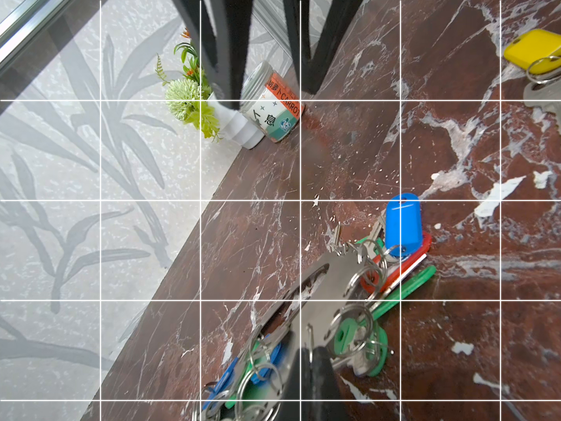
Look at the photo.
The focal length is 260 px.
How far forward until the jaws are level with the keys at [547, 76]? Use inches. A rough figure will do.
4
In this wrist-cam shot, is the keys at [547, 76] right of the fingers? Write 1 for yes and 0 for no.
1
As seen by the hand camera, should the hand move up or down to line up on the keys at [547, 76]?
up
